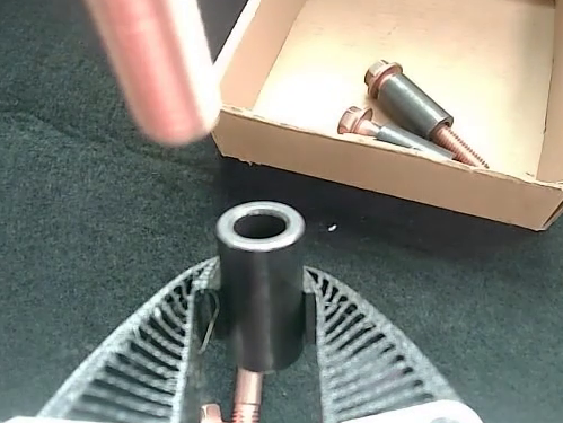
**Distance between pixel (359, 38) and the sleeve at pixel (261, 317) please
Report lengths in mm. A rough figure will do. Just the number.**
209

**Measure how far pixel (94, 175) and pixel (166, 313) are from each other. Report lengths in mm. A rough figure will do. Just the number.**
198

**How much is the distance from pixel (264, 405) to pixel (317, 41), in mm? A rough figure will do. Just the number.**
190

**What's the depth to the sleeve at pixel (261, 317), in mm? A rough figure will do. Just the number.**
117

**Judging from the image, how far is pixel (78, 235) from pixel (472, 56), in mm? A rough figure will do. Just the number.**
225

